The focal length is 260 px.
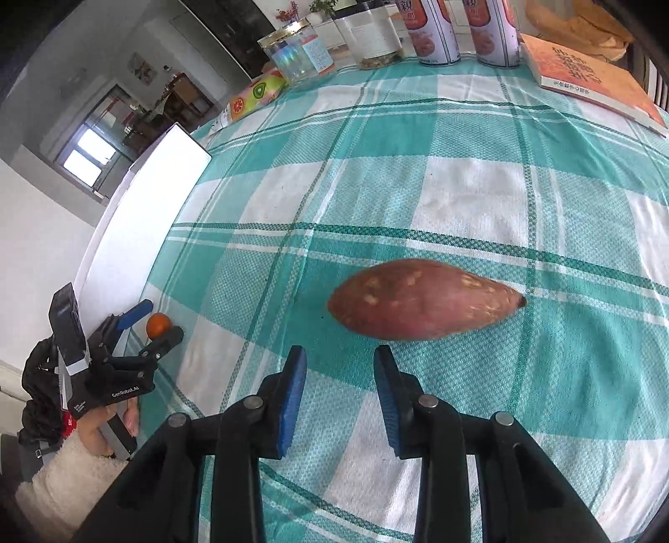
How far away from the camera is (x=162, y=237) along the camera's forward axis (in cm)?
32.7

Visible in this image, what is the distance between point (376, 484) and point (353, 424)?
3.8 cm

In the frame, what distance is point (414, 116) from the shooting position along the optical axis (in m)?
0.200

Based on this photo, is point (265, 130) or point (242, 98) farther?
point (242, 98)

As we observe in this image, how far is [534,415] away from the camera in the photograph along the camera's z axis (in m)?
0.088

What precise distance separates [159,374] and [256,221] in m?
0.199

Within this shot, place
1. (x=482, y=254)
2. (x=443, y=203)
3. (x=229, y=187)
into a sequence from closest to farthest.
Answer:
(x=482, y=254) < (x=443, y=203) < (x=229, y=187)

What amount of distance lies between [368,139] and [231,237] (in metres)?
0.163

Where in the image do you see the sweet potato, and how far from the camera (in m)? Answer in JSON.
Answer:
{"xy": [422, 299], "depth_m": 0.100}

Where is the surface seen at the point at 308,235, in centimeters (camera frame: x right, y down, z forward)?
(-2.2, -3.9, 19.1)

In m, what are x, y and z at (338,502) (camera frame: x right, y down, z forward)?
(0.000, 0.123, 0.109)

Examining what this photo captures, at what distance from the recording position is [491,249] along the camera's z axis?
0.130m

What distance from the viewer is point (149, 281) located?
307 mm

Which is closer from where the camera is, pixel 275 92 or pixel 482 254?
pixel 482 254

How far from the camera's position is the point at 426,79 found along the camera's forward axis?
8.69 inches

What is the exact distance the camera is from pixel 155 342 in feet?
0.647

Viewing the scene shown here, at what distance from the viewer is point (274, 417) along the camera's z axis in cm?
7.1

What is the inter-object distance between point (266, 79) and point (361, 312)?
485 millimetres
